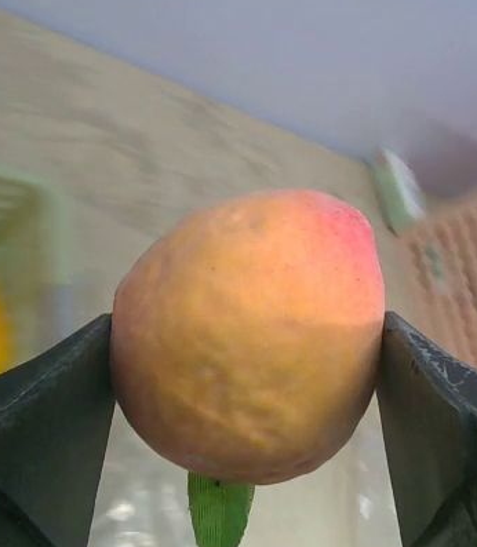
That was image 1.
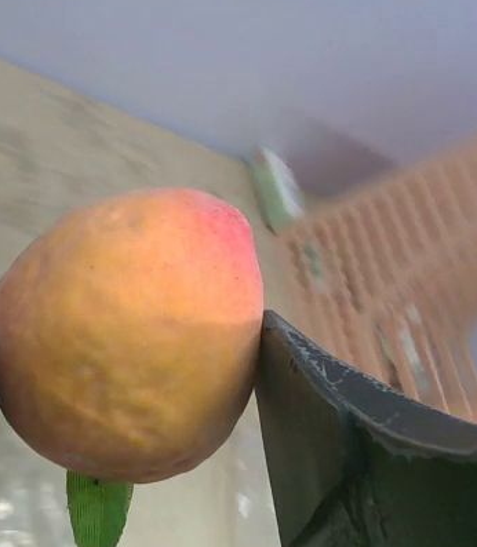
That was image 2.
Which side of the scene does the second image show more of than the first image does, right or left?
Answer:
right
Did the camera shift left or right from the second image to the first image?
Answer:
left
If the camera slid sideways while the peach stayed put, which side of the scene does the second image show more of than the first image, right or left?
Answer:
right
